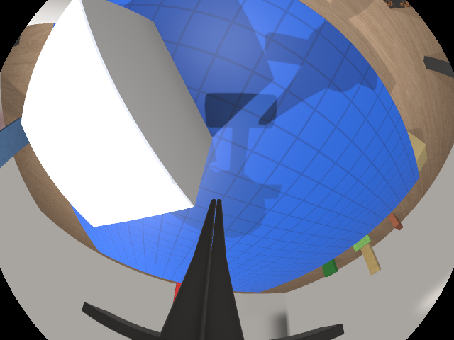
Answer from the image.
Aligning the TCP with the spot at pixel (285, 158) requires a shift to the right.
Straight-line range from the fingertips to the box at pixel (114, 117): 9 centimeters.
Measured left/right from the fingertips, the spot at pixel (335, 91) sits 12 centimeters right.
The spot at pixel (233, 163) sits 7 centimeters from the gripper's fingertips.
